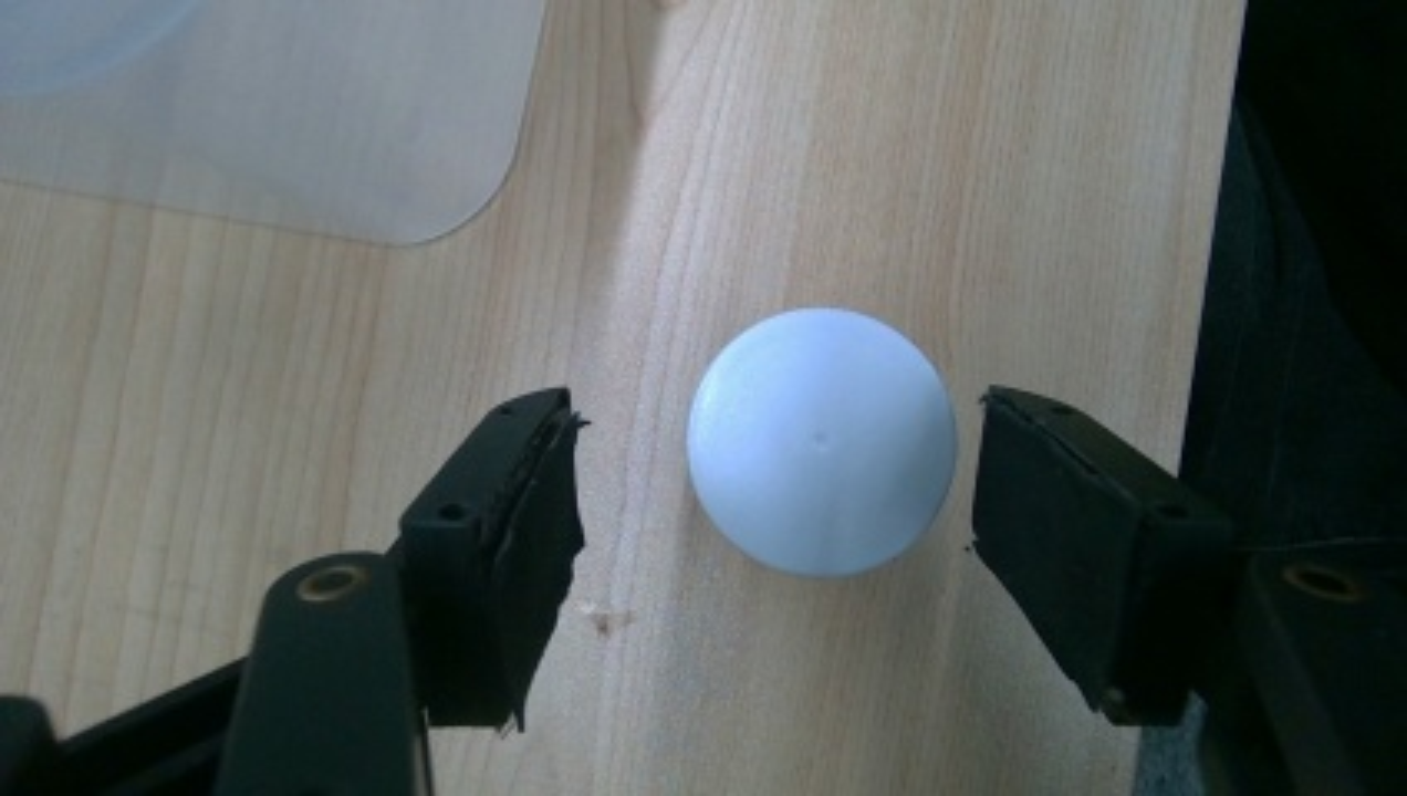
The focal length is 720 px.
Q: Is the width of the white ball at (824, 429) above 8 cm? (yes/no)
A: No
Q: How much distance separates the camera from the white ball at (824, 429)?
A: 4.3 in
